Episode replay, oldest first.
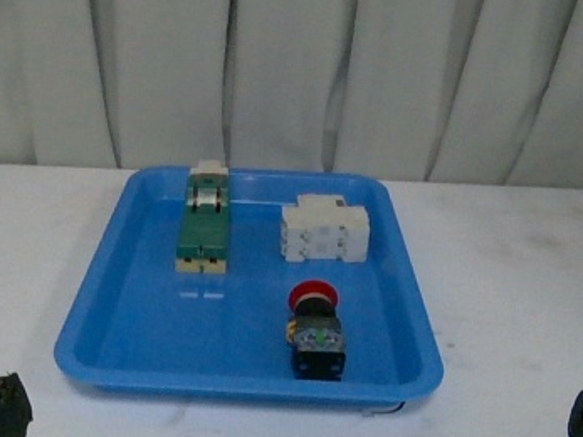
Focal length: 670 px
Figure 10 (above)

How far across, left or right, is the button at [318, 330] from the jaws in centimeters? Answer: right 5.6
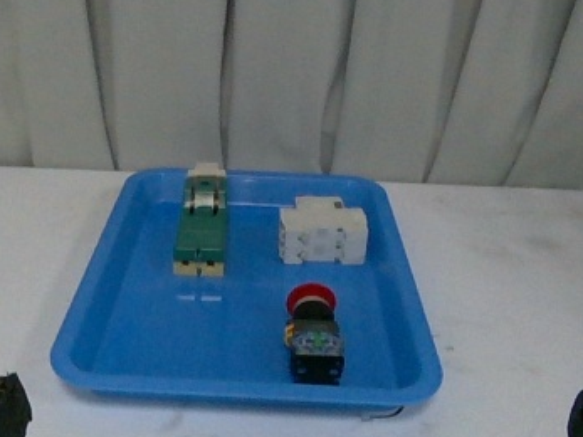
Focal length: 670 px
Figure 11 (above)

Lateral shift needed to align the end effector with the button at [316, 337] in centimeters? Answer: right 5.4
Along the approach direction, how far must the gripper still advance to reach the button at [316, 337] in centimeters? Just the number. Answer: 29.2
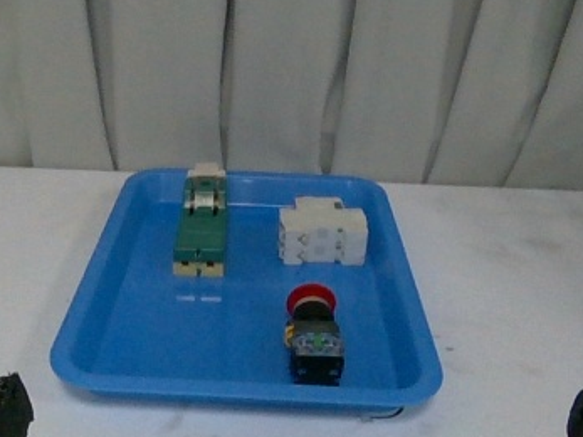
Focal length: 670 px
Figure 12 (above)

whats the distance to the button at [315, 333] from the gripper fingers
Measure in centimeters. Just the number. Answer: 37.2
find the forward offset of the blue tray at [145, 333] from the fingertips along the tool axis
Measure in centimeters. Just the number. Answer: 33.7
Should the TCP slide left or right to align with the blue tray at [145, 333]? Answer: left
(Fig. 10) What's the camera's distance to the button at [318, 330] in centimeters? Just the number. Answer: 47.0
